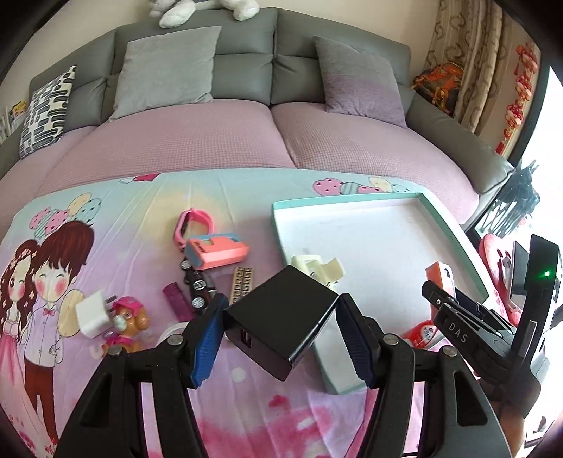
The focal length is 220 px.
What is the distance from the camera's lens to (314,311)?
100 mm

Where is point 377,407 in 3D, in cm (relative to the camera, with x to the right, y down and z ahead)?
(3.0, 5.1, 4.7)

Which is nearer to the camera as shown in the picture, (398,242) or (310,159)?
(398,242)

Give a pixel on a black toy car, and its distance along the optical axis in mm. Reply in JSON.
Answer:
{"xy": [195, 285], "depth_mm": 194}

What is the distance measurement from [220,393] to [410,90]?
4.703 feet

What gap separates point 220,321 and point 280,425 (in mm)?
137

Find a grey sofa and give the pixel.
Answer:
(246, 53)

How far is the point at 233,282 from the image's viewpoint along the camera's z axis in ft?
0.719

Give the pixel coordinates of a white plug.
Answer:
[92,314]

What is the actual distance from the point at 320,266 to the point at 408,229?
0.196m

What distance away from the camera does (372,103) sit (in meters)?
0.672

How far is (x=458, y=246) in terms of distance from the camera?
0.895 ft

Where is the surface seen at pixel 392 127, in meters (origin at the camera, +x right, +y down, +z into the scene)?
(0.459, -0.472, 0.705)

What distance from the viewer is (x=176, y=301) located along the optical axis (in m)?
0.200

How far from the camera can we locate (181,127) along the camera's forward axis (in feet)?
1.521

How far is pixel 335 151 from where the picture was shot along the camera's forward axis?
477 mm

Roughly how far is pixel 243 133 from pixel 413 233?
434 millimetres

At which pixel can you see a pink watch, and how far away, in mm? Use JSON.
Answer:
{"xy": [192, 227], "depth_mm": 271}

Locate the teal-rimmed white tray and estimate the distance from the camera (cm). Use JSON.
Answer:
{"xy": [352, 206], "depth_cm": 31.6}

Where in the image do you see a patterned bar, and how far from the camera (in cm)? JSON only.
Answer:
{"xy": [241, 284], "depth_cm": 22.0}

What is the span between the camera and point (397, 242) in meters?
0.293

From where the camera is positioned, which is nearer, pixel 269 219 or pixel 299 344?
pixel 299 344

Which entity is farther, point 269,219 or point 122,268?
point 269,219
